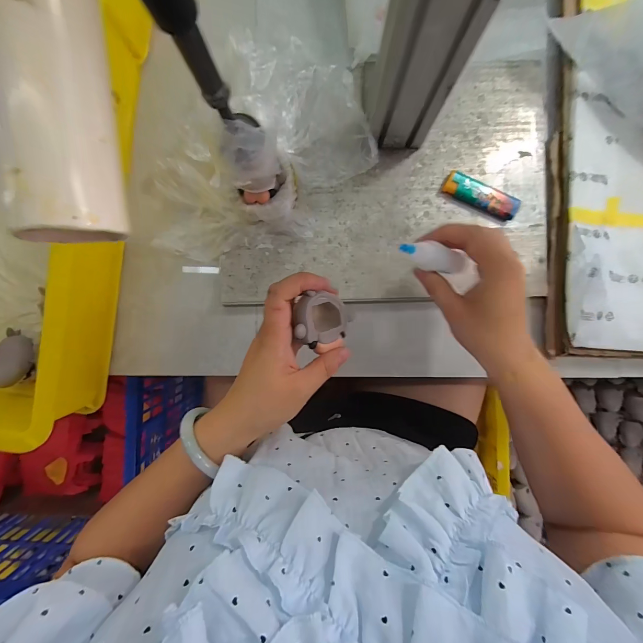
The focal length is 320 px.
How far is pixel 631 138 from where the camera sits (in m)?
0.340

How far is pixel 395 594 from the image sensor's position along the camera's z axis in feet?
0.551

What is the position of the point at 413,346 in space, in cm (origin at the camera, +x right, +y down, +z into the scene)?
(10.2, 2.8, 35.7)

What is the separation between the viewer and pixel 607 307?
0.324 meters

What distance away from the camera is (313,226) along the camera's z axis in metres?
0.343

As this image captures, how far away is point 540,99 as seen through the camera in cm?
33.8

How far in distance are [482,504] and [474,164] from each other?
1.052 ft

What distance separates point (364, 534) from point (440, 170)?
34.0 centimetres

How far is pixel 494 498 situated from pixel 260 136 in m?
0.313

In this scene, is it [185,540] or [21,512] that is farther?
[21,512]

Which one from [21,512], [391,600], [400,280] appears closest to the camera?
[391,600]

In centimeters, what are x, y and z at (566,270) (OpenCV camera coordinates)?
(25.2, -5.2, 33.1)

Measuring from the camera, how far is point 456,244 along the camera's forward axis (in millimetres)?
249

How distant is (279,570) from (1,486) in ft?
4.556

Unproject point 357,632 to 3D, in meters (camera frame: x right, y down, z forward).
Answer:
(0.018, 0.153, 0.158)

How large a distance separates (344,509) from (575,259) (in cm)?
32.4

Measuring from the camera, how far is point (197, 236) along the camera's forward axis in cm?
34.3

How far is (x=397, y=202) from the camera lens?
344 millimetres

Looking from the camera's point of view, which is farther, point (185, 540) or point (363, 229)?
point (363, 229)

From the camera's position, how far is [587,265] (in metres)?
0.312

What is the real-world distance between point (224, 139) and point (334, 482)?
26.3 cm

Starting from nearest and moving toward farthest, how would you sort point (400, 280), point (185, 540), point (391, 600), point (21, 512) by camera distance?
point (391, 600), point (185, 540), point (400, 280), point (21, 512)

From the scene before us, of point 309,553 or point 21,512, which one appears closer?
point 309,553
